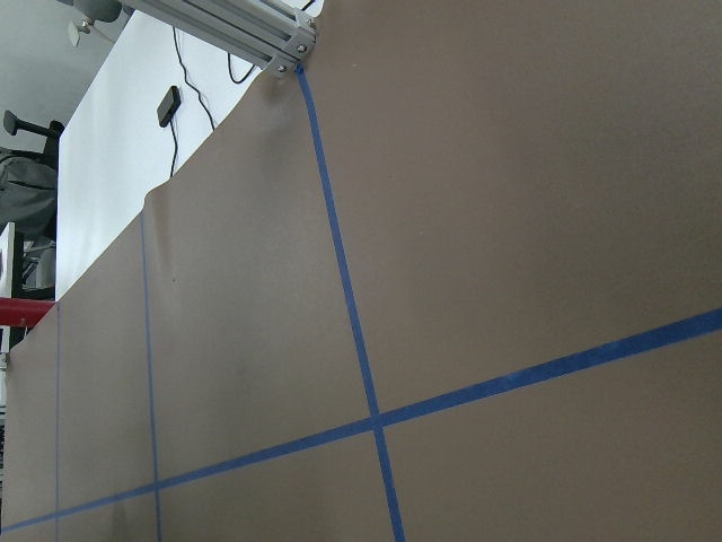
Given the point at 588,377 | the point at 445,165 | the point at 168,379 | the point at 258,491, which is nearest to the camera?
the point at 588,377

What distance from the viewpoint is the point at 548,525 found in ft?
1.007

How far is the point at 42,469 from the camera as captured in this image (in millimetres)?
995

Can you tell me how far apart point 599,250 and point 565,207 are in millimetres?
35

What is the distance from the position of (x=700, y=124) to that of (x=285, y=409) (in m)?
0.394

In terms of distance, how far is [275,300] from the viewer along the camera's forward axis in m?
0.527

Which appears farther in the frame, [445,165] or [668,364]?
[445,165]

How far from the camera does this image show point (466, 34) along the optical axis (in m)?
0.395

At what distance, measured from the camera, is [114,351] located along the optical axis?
0.809 m

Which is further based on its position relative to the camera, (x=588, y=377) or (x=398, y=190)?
(x=398, y=190)

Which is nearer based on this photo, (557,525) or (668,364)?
(668,364)

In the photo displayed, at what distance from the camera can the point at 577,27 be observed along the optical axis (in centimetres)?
33.2

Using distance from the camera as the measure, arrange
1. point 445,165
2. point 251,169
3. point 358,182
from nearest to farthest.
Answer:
point 445,165 < point 358,182 < point 251,169

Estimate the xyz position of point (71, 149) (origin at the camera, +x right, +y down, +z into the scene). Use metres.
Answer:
(-0.832, -0.344, 1.491)

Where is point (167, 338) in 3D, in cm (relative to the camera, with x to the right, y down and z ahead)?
(-25.5, 9.1, 68.6)

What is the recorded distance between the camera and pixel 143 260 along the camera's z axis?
30.43 inches

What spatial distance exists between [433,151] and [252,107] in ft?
0.941

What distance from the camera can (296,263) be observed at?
1.675 feet

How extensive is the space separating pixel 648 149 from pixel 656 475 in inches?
6.97

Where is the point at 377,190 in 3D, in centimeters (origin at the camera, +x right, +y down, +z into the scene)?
(1.4, -6.7, 44.3)

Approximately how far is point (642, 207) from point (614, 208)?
0.60 inches

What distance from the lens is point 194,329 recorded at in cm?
63.7

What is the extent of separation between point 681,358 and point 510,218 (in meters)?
0.132
